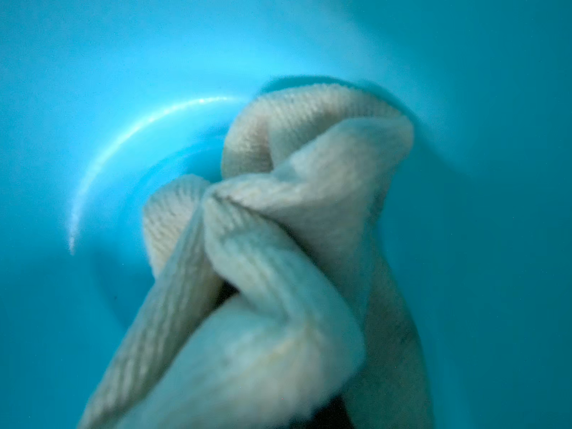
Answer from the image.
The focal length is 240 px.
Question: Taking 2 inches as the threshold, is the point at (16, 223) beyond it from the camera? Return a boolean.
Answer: True

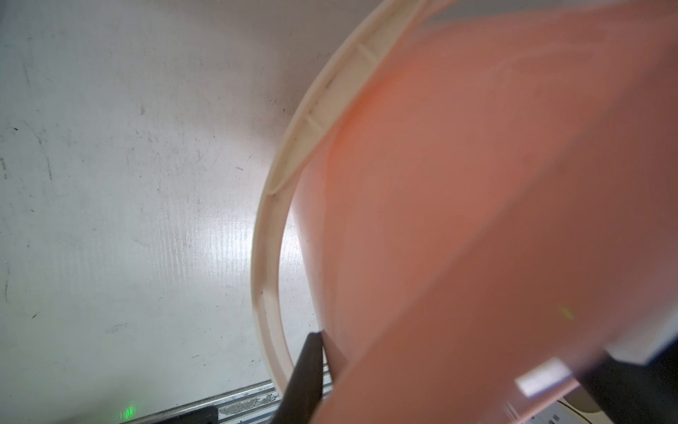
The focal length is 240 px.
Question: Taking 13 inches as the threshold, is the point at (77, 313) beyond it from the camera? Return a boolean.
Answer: False

